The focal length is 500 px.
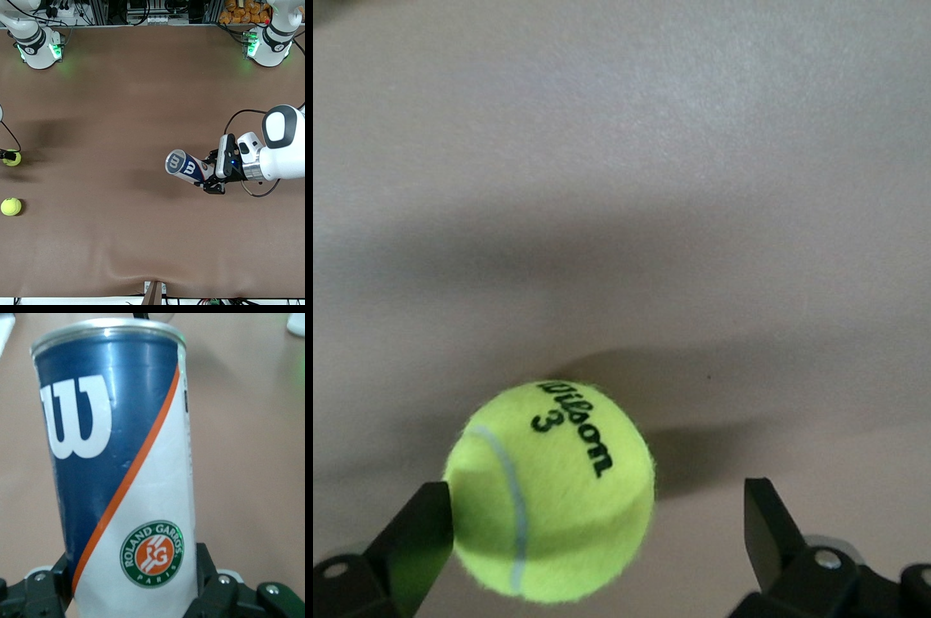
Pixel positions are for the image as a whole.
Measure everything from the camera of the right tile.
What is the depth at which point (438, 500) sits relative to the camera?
0.141 m

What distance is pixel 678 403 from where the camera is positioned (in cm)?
18.5

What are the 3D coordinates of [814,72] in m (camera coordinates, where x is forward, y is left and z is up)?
(0.155, -0.061, 0.074)

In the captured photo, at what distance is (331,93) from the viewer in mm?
159

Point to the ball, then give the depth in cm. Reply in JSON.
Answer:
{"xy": [551, 490], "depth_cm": 13.3}

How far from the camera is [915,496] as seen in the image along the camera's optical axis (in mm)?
194

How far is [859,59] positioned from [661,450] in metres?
0.149

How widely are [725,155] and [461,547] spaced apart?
14.5 cm

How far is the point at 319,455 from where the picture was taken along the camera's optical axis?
193mm

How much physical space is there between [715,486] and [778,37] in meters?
0.159

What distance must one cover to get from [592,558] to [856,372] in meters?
0.114

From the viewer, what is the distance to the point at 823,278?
0.172m

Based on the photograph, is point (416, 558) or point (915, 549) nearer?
point (416, 558)

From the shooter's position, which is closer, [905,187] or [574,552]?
[574,552]

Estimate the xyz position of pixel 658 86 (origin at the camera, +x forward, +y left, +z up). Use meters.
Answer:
(0.157, -0.012, 0.070)

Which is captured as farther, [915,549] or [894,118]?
[915,549]

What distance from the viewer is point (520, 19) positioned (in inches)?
6.01

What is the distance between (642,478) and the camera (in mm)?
147
